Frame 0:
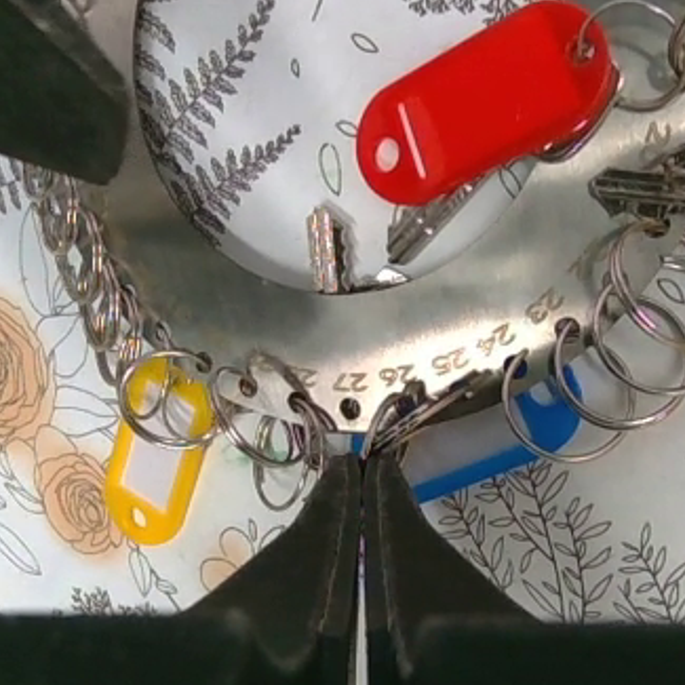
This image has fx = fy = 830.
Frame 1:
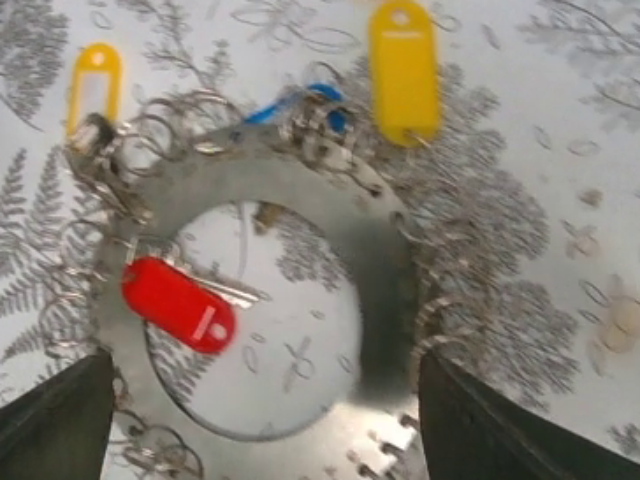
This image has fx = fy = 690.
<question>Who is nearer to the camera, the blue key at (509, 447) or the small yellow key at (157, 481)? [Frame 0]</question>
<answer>blue key</answer>
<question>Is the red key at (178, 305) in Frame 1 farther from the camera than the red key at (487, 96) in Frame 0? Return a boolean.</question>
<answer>True</answer>
